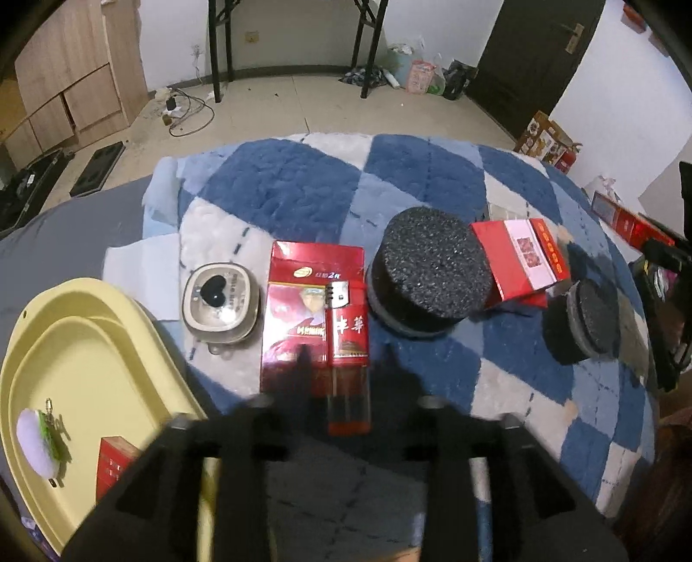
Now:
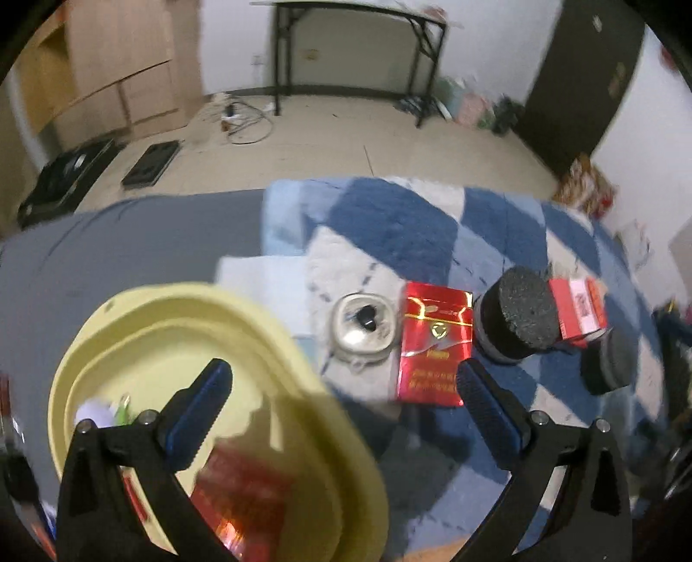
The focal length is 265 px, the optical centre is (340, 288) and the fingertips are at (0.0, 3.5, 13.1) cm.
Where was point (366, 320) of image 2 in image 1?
[212, 293]
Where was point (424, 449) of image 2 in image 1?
[320, 448]
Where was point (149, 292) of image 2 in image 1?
[47, 295]
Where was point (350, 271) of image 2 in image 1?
[221, 241]
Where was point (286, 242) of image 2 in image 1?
[162, 221]
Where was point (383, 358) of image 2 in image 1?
[244, 339]
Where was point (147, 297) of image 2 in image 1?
[45, 299]
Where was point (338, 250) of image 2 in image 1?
[211, 220]
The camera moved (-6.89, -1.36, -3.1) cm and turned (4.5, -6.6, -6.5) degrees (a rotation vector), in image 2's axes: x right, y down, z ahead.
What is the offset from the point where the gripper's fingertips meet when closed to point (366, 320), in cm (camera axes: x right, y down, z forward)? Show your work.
Match in image 1: (212, 293)
Lens distortion: too large to triangulate
Estimated depth ~ 16.7 cm
Right of the camera = (x - centre x) * depth / focal length = (366 - 340) * 16.7 / 265 = 1.6 cm
Down from the camera = (y - centre y) * depth / focal length = (320 - 288) * 16.7 / 265 = 2.0 cm
From the fingertips = (right, down, depth) - fingertips = (1.6, 2.0, 16.7) - (0.0, 3.5, 13.1) = (1.6, -1.5, 3.6) cm
If I closed now, would that point be between the fingertips? no
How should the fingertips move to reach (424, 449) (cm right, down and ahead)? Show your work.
Match in image 1: (320, 448)
Lens distortion: too large to triangulate
Estimated depth ~ 16.0 cm
Right of the camera ~ 6.2 cm
Down from the camera ~ 11.8 cm
From the fingertips = (right, down, depth) - fingertips = (6.2, 11.8, 16.0) - (0.0, 3.5, 13.1) = (6.2, 8.3, 2.9) cm
If I closed now, would that point be between the fingertips? no
